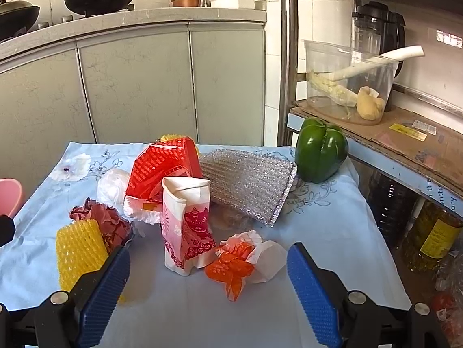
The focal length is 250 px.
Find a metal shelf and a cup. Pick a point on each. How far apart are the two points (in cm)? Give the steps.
Metal shelf: pixel (400, 171), depth ≈ 34.4 cm
Cup: pixel (187, 226), depth ≈ 22.5 cm
Difference in the image plane ≈ 36.0 cm
Depth difference = 34.4 - 22.5 = 11.9 cm
Total distance = √(difference in the image plane² + depth difference²) = √(36.0² + 11.9²) = 37.9 cm
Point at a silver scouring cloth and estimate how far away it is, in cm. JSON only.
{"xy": [248, 183], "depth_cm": 27.8}
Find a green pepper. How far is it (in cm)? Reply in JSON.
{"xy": [321, 150], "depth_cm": 30.6}
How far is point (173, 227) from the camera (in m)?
0.214
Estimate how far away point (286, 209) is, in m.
0.298
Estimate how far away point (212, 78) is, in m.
0.918
